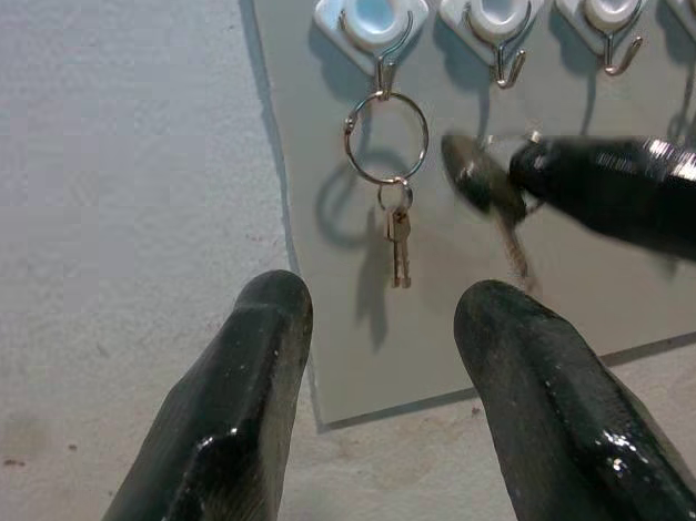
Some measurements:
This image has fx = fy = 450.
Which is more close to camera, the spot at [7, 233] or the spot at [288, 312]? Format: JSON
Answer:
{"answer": "spot at [288, 312]"}
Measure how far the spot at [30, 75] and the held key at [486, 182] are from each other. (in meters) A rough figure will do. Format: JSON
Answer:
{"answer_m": 0.18}
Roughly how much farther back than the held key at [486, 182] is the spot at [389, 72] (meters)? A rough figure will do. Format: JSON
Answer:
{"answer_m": 0.06}
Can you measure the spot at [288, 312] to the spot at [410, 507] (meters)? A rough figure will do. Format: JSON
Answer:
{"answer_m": 0.24}
